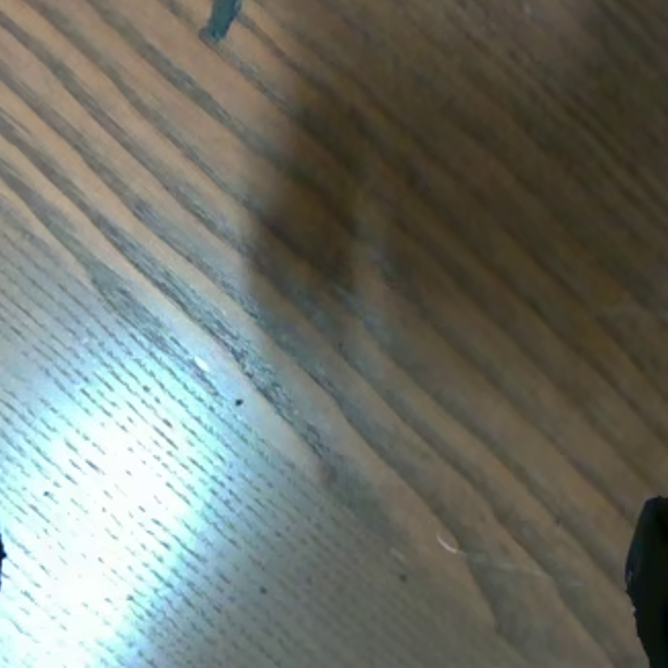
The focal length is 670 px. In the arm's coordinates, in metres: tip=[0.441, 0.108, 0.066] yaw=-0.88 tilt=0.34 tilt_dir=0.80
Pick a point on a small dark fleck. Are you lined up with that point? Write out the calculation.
Small dark fleck: at (226, 5)
Going straight down, the gripper lands at: (309, 392)
Error right in the picture ≈ -0.021 m
Error up in the picture ≈ 0.098 m
Picture right, in the arm's axes = (cos(yaw), sin(yaw)) = (cos(-0.88), sin(-0.88)) = (0.637, -0.771)
Picture up, in the arm's axes = (-sin(yaw), cos(yaw)) = (0.771, 0.637)
Move = error right × picture right + error up × picture up = -0.021 × (0.637, -0.771) + 0.098 × (0.771, 0.637) = (0.062, 0.079) m
Target = tip + move = (0.441, 0.108) + (0.062, 0.079) = (0.503, 0.187) m
Length of the move = √(0.062² + 0.079²) = 0.100 m
Lined up (within 0.02 m)? 0.100 ≥ 0.02, so no
